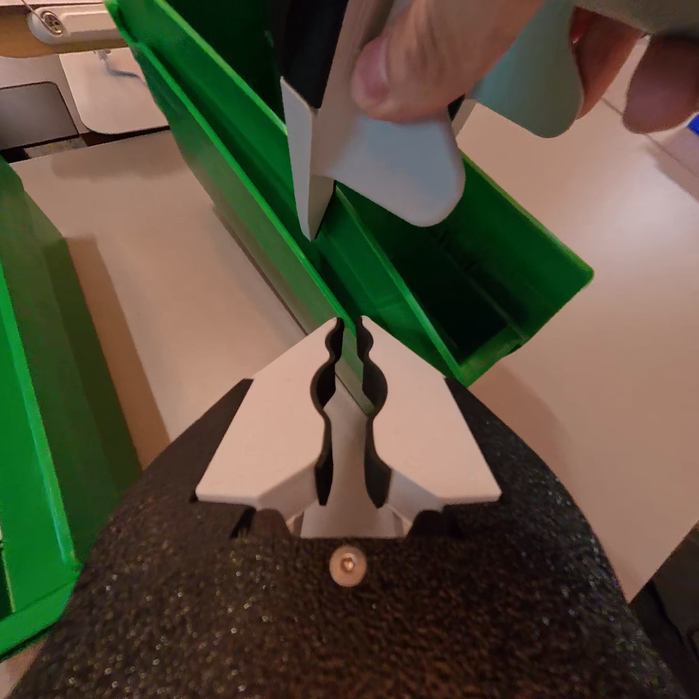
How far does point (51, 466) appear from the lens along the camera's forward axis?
118 millimetres

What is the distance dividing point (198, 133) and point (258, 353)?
14.8 cm

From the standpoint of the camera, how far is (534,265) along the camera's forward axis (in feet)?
0.501

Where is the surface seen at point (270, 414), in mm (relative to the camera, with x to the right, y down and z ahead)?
(-21, 18, 83)

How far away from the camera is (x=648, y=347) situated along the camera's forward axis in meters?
0.307

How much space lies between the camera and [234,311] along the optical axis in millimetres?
267

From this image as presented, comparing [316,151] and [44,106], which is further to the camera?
[44,106]

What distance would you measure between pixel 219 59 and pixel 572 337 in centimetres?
34.1

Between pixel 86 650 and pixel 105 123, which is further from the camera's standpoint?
pixel 105 123

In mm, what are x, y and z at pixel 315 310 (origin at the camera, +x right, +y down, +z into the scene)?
(-20, -23, 186)

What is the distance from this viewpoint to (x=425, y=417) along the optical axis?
83 millimetres

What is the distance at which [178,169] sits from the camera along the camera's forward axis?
322 millimetres

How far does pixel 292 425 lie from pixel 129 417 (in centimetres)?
20.5

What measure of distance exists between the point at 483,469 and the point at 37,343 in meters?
0.200

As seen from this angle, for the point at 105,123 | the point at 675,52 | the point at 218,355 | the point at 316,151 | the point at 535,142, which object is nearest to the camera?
the point at 675,52

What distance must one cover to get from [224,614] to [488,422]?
69mm

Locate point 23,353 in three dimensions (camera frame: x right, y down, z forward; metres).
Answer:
(-0.140, 0.002, 0.134)

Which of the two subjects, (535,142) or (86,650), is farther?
(535,142)

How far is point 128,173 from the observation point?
12.25 inches

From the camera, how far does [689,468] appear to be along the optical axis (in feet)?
0.854

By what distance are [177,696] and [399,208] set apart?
0.372 feet

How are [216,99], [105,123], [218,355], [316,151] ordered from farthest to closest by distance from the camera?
[105,123] → [218,355] → [216,99] → [316,151]

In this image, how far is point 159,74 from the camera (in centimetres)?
17.4
